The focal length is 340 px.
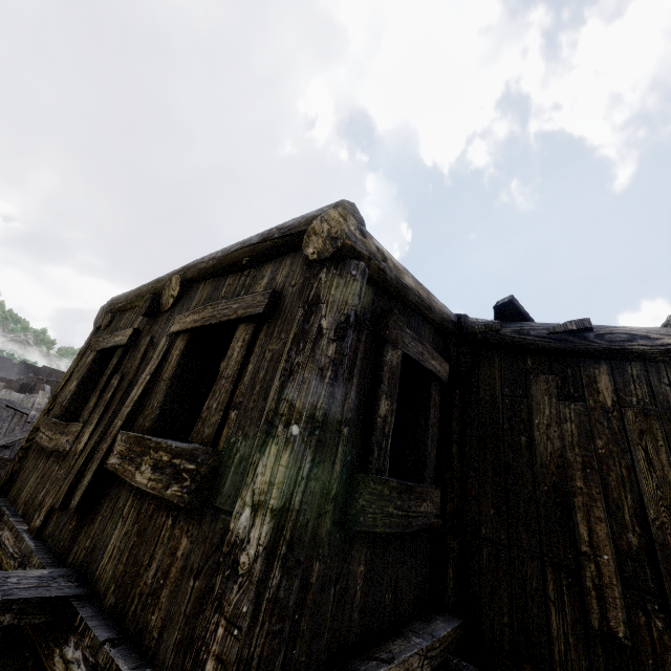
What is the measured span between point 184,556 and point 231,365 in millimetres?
1107

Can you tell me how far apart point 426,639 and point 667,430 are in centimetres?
239

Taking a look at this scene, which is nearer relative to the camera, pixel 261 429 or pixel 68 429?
pixel 261 429

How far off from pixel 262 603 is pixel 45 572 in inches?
72.0

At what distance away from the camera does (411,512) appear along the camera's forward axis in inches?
96.8

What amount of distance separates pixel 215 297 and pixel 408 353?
186cm

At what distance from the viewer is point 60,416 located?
405 cm

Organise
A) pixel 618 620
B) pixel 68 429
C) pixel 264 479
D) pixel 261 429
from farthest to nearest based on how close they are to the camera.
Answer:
1. pixel 68 429
2. pixel 618 620
3. pixel 261 429
4. pixel 264 479

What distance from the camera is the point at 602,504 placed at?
2.60 meters

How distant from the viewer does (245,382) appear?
85.6 inches

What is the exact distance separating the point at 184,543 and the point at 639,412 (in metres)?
3.48

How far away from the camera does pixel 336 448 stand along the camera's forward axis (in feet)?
6.57

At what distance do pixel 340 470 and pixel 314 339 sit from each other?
2.62 feet

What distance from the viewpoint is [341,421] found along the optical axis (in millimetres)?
2086

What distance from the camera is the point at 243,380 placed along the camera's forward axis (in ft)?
7.22

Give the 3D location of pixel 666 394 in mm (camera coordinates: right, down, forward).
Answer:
(2686, 481, 2725)

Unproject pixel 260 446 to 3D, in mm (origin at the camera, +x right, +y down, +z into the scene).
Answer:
(-393, 580, 1761)

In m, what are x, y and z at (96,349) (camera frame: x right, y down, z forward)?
(-3.14, 0.19, 4.41)

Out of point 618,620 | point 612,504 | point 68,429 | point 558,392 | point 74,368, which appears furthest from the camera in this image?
point 74,368

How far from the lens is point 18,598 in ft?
6.00

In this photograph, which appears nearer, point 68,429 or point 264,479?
point 264,479

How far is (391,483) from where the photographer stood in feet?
7.43

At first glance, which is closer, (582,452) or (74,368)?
(582,452)
